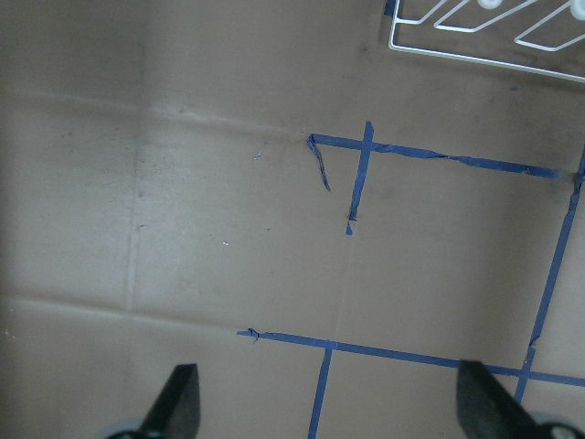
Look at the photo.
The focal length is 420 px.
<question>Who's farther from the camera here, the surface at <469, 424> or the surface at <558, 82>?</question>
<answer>the surface at <558, 82></answer>
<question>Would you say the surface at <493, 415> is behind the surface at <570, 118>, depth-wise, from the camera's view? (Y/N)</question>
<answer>N</answer>
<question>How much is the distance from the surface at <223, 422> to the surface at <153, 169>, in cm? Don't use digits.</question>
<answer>thirty-three centimetres</answer>
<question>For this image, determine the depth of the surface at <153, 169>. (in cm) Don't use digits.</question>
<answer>forty-eight centimetres</answer>
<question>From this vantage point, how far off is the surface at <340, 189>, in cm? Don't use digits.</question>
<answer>forty-seven centimetres</answer>
